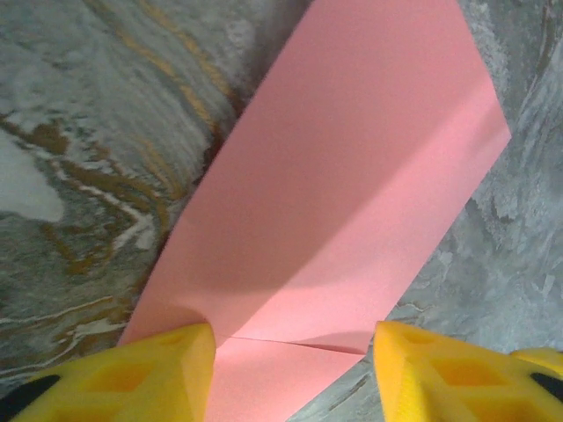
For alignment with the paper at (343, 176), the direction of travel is right.
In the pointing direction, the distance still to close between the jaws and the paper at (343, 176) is 1 inch.
